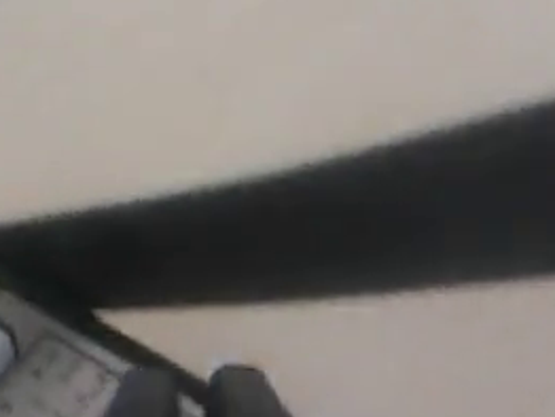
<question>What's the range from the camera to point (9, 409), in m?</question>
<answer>Around 0.217 m.</answer>
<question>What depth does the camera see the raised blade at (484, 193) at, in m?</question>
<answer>Around 0.140 m.</answer>
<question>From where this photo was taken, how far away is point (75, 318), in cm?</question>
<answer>Around 23.4 cm.</answer>
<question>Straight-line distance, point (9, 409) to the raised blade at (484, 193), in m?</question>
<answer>Around 0.122 m.</answer>
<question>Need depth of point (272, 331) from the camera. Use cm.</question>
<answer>Around 27.4 cm.</answer>
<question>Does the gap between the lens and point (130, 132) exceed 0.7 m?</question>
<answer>No.</answer>
